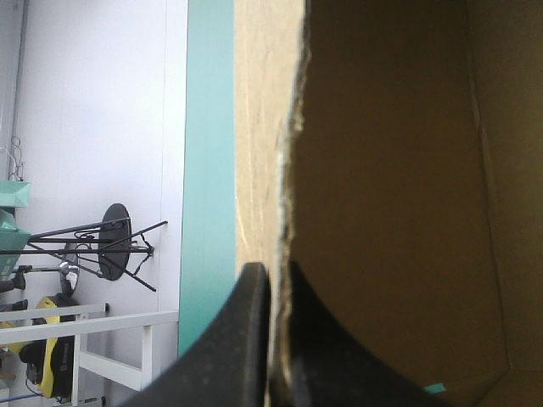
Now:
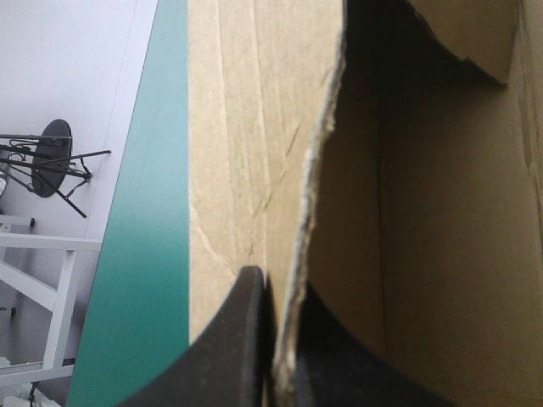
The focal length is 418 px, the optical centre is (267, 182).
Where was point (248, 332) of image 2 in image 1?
on the gripper
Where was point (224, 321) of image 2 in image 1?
on the gripper
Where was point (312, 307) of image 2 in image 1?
on the gripper
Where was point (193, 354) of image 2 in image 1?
on the gripper
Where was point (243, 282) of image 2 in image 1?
on the gripper
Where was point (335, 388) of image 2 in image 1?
on the gripper
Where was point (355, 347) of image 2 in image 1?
on the gripper
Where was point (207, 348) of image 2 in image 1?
on the gripper
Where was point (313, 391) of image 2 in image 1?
on the gripper
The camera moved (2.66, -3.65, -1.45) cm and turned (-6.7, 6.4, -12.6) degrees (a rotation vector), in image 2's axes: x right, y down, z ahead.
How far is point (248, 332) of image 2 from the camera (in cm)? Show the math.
Same point in image 1: it moves with the camera, so can't triangulate
Depth by eye ≈ 8.1 cm
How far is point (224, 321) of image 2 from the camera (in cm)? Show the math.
Same point in image 1: it moves with the camera, so can't triangulate
Depth by eye ≈ 8.5 cm
